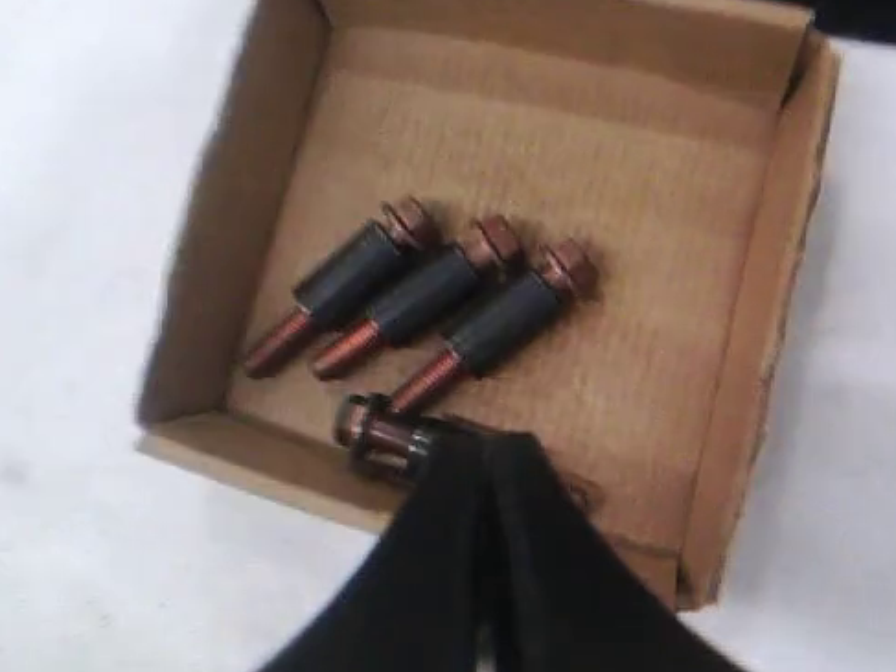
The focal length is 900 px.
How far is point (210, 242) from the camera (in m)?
0.27
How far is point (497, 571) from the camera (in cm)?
9.6
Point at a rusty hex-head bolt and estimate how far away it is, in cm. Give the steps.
Pixel: (532, 302)
Edge pixels: (390, 408), (586, 256)
Size in the image = sqrt((586 - 390)^2 + (408 - 256)^2) = 248 px
Physical size: about 7.4 cm
Distance from the camera = focal length * physical size / size in the image = 900 * 7.4 / 248 = 26.9 cm
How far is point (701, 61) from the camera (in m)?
0.26
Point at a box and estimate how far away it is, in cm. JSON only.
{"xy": [643, 118], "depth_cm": 27.7}
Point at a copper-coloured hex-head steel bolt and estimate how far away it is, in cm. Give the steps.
Pixel: (381, 251)
Edge pixels: (245, 369), (426, 210)
Size in the image = sqrt((426 - 245)^2 + (369 - 210)^2) = 241 px
Physical size: about 7.5 cm
Distance from the camera = focal length * physical size / size in the image = 900 * 7.5 / 241 = 28.0 cm
